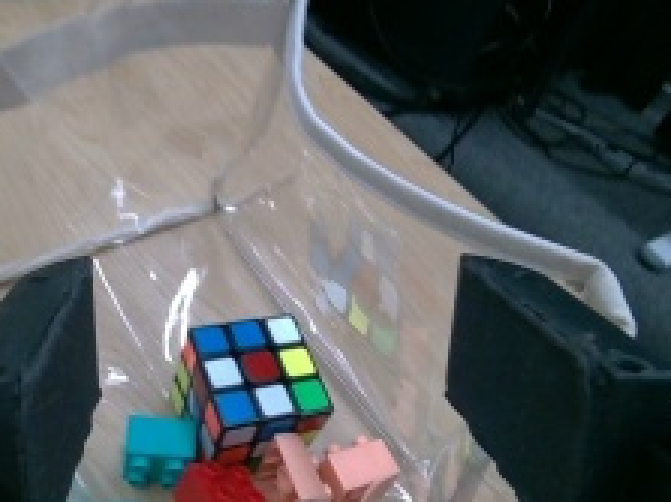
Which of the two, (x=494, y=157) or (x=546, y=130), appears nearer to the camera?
(x=494, y=157)

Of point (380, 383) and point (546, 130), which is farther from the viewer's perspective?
point (546, 130)

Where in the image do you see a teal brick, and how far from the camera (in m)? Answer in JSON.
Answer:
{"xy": [163, 446], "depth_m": 0.289}

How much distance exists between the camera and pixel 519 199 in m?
1.72

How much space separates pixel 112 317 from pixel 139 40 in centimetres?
15.7

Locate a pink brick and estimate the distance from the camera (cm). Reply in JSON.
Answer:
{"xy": [335, 473], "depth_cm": 30.7}

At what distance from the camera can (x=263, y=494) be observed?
0.939 feet

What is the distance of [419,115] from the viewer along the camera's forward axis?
6.105 feet

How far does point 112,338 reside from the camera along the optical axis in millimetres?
352

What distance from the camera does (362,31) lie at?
178.5 cm

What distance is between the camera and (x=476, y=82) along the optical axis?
1.82 metres

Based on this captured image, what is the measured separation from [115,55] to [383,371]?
23.3 centimetres

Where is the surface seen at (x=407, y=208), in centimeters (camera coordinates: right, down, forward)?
(2.0, -1.2, 20.0)

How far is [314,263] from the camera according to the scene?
437 mm

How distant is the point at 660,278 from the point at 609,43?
0.84 meters

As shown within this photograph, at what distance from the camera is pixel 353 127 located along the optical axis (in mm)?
558

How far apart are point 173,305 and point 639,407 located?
0.33 m

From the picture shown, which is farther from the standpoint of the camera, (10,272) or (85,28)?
(10,272)

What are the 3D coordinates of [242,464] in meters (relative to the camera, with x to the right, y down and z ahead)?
(-0.045, 0.102, 0.309)

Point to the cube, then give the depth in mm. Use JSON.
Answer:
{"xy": [254, 383], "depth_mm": 297}
